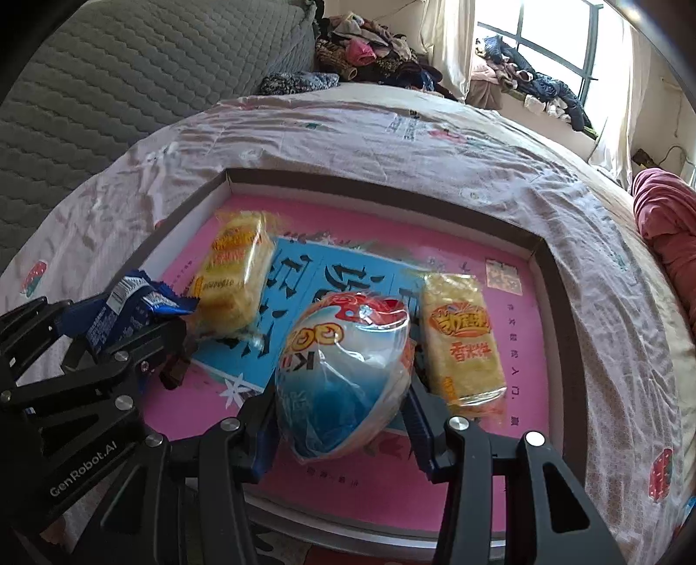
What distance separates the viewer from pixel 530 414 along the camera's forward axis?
0.390ft

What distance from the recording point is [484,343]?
0.389 ft

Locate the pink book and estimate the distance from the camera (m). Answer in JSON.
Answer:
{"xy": [523, 347], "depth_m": 0.146}

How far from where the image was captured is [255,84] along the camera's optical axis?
70.3 cm

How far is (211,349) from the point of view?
0.139 m

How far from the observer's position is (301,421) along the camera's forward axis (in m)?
0.071

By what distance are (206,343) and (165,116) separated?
732mm

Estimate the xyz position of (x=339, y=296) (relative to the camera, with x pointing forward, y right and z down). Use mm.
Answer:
(96, -2, -3)

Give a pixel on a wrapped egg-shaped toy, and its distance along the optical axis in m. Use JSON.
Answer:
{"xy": [343, 378], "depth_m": 0.074}

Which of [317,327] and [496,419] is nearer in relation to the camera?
[317,327]

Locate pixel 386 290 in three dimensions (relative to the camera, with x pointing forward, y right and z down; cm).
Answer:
(17.0, 2.6, -0.9)

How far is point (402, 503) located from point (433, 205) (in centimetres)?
20.4

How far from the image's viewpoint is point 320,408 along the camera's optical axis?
7.1 centimetres

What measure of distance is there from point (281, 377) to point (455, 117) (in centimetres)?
89.4

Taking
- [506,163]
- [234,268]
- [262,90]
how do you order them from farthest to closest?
[262,90] → [506,163] → [234,268]

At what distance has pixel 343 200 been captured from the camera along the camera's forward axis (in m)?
0.215

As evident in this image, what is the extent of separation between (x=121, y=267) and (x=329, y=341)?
168mm

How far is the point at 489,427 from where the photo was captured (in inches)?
4.61

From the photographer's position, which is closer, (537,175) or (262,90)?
(537,175)
